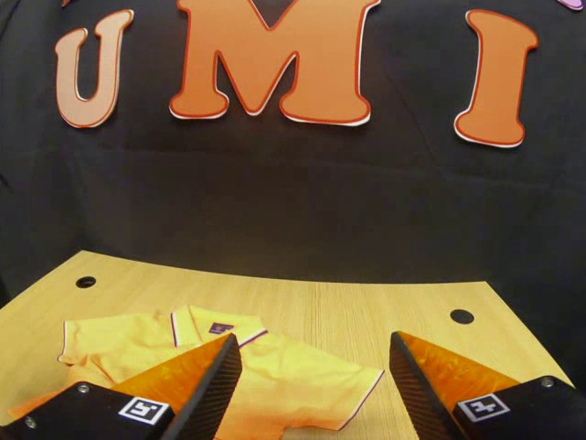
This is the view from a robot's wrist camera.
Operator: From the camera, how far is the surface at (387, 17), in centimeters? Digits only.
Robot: 35.5
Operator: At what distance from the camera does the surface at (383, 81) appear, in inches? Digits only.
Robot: 16.3
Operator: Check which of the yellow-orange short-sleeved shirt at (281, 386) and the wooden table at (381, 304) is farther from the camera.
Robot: wooden table
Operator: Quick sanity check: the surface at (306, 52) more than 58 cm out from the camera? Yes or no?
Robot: No.
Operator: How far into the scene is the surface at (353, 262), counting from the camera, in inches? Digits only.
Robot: 23.8
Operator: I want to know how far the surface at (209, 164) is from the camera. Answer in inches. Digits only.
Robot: 20.6
